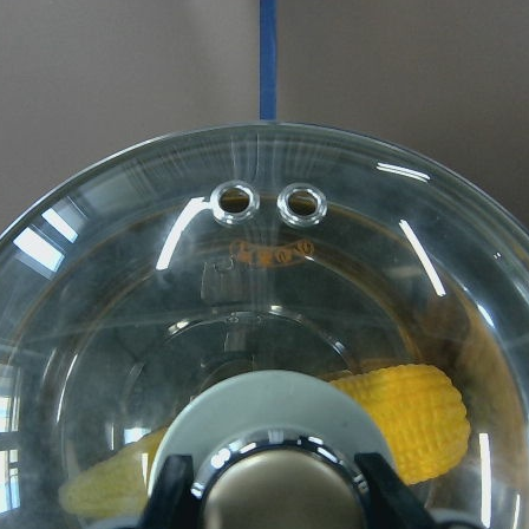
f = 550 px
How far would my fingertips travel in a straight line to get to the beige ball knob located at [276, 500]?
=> 0.033 m.
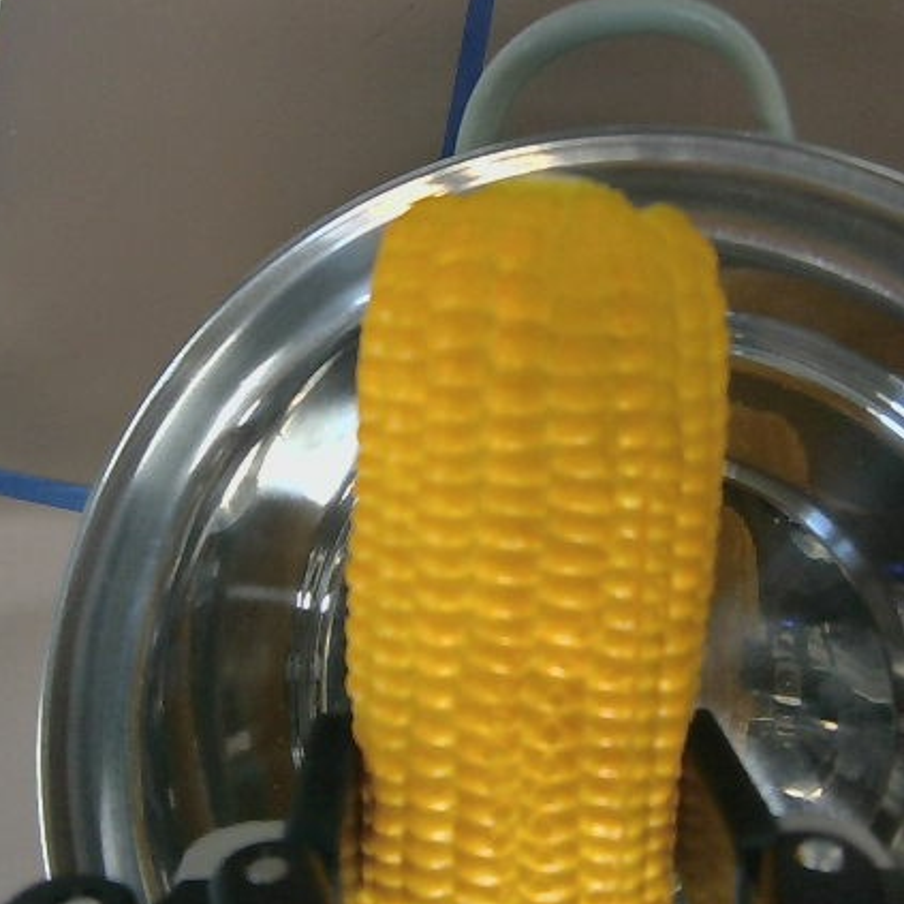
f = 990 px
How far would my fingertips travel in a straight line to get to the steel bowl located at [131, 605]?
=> 0.113 m.
